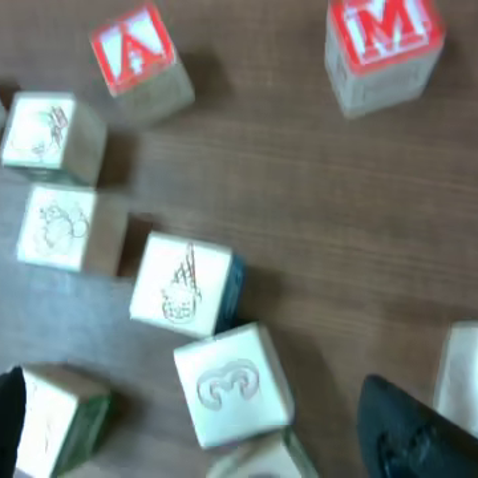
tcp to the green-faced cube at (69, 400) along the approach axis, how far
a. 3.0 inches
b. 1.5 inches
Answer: b
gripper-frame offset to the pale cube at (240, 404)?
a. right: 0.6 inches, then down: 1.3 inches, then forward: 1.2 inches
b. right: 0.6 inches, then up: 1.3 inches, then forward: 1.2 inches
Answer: a
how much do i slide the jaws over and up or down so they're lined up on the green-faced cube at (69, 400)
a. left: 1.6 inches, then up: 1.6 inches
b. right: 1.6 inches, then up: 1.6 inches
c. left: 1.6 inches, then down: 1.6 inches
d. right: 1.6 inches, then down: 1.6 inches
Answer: c
